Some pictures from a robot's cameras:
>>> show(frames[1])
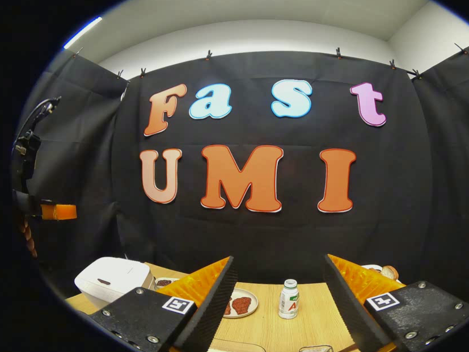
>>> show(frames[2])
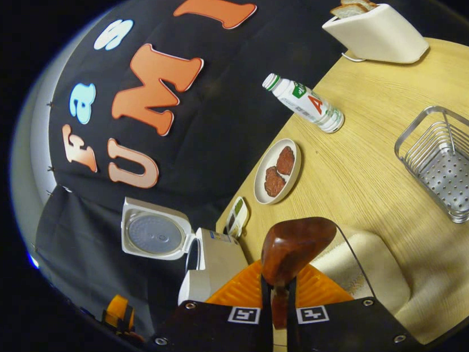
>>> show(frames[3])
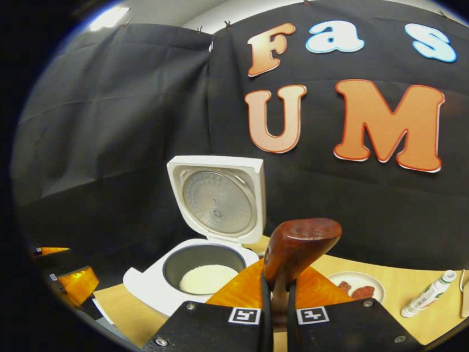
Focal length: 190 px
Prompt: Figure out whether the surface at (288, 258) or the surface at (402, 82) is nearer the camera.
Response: The surface at (288, 258).

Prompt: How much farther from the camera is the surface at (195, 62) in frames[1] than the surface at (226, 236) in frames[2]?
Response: 369 millimetres.

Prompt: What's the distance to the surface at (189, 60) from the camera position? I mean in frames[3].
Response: 847 millimetres.

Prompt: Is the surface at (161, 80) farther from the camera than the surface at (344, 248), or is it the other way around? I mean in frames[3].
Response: The surface at (161, 80).

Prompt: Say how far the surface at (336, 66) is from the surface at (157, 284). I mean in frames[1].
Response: 1414 millimetres.

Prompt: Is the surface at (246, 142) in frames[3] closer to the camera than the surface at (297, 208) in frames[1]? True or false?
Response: False.

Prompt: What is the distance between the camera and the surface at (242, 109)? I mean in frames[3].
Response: 766 millimetres.

